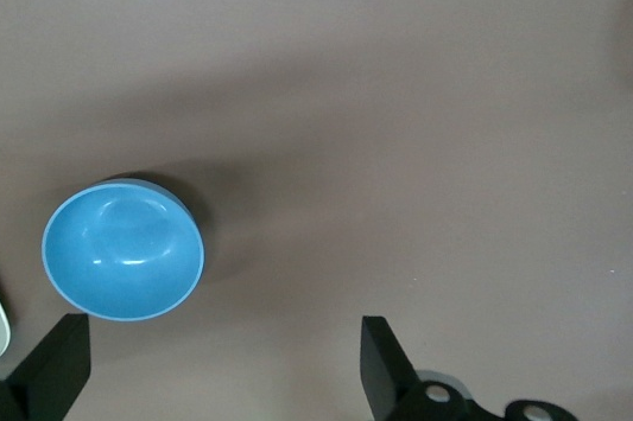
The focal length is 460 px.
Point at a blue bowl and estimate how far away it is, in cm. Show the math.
Position in the image: (122, 244)
Edges: (96, 185), (149, 318)
Span in the image = √((149 − 96)² + (318 − 185)²) = 143 px
Physical span ≈ 13.1 cm
Distance from the camera = focal length × physical span ÷ span in the image = 460 × 13.1 ÷ 143 = 42.1 cm
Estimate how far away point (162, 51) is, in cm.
39.2
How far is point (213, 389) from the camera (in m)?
0.52
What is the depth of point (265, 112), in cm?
41.8
